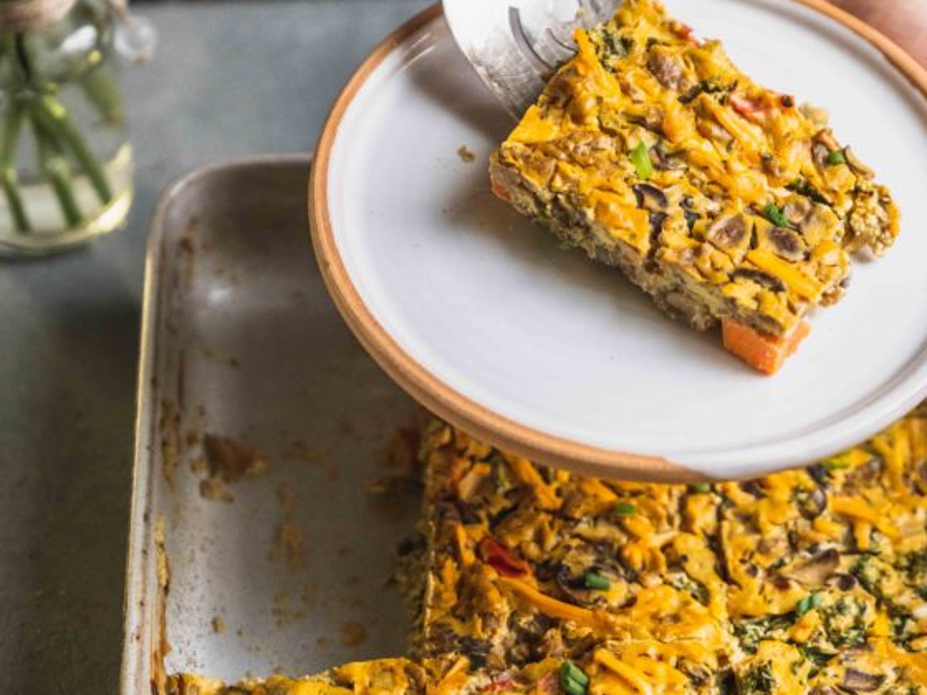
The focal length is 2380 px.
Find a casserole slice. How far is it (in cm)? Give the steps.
Pixel: (694, 182)
Endpoints: (548, 88), (846, 280)
Apparent span = √((846 − 548)² + (280 − 88)²) = 354 px
Real span ≈ 9.7 cm
Distance from the camera = focal length × real span / apparent span = 2380 × 9.7 / 354 = 65.2 cm
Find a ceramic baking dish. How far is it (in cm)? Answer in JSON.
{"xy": [331, 599], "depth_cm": 70.4}
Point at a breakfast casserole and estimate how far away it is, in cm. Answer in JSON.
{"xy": [651, 674], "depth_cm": 64.7}
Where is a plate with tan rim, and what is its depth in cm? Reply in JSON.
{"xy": [601, 330], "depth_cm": 64.1}
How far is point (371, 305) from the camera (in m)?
0.64
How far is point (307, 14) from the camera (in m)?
0.90
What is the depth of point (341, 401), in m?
0.76
